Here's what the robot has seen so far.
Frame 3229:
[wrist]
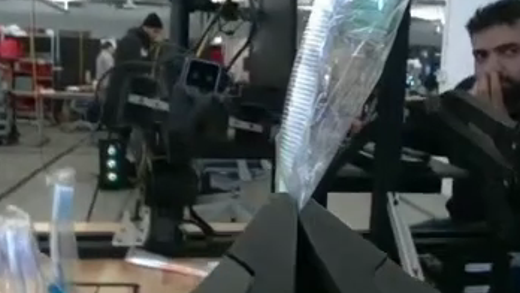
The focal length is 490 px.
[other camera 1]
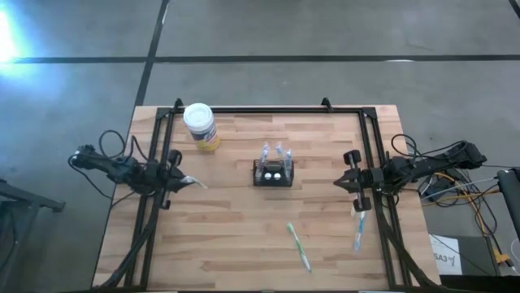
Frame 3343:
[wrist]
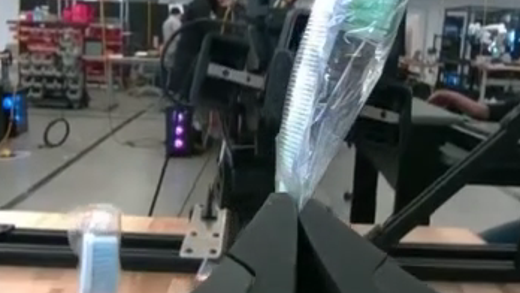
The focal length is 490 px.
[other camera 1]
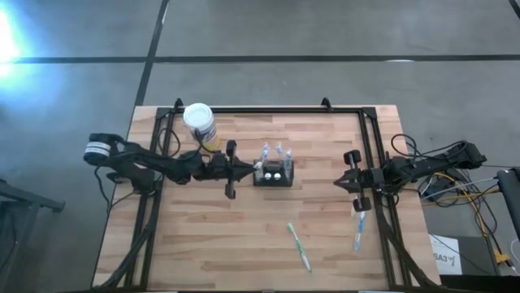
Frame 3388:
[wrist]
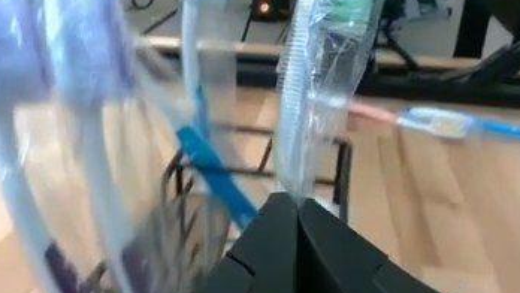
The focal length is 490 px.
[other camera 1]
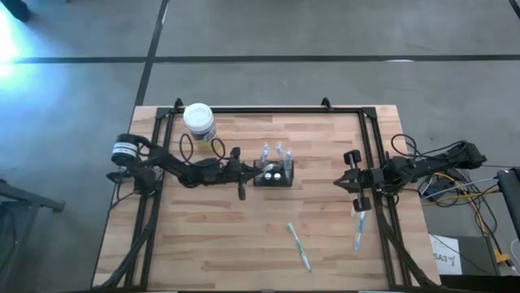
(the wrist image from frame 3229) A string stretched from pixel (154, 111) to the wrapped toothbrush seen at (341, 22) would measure 48.1 cm.
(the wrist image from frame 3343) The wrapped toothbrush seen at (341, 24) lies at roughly 12.1 cm from the camera.
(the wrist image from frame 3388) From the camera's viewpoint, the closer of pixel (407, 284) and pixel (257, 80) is pixel (407, 284).
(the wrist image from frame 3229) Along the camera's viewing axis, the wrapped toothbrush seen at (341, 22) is 11.9 cm out.
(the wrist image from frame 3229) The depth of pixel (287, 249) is 8.0 cm.
